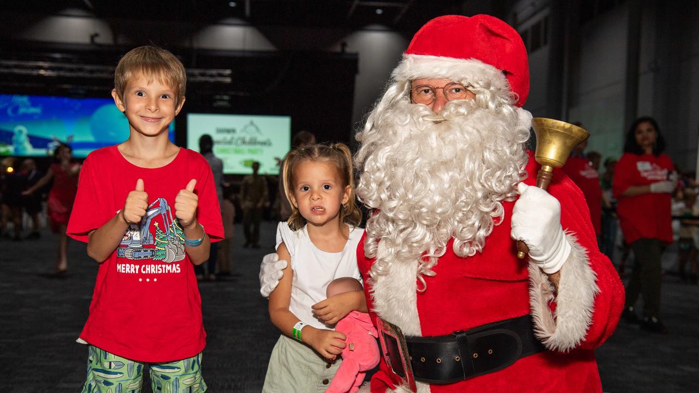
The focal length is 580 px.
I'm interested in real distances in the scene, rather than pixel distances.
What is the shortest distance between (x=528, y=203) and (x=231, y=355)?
286 cm

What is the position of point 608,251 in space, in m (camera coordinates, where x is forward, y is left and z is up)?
(7.24, -3.22, -0.69)

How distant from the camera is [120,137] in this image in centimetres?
1554

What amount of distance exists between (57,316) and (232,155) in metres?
11.4

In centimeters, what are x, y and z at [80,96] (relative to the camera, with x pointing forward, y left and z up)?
(1579, 731, 272)

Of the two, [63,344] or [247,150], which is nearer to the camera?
[63,344]

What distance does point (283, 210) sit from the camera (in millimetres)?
4840

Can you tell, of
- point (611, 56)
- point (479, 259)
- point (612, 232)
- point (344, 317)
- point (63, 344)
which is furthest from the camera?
point (611, 56)

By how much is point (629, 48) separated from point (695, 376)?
986 centimetres

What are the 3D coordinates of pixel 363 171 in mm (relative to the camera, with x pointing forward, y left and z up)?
(1548, -37, 68)

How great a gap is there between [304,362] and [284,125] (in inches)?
580

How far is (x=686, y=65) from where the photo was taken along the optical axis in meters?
10.6

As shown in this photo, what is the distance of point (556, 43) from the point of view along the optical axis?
1388 centimetres

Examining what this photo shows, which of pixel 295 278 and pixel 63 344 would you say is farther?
pixel 63 344

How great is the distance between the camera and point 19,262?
301 inches

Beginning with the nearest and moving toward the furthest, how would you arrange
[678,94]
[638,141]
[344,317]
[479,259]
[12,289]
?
[479,259] < [344,317] < [638,141] < [12,289] < [678,94]

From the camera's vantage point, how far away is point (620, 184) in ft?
14.9

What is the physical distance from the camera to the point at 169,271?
1697 millimetres

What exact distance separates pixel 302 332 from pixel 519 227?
808 millimetres

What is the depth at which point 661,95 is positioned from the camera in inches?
432

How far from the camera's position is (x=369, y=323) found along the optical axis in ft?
5.65

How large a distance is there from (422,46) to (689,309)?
5.02 meters

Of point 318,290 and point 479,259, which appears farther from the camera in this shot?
point 318,290
